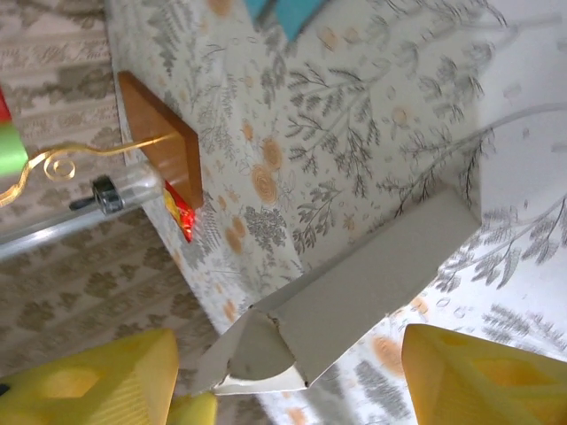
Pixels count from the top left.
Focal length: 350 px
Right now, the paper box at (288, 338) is 0.03 metres from the gripper tips.
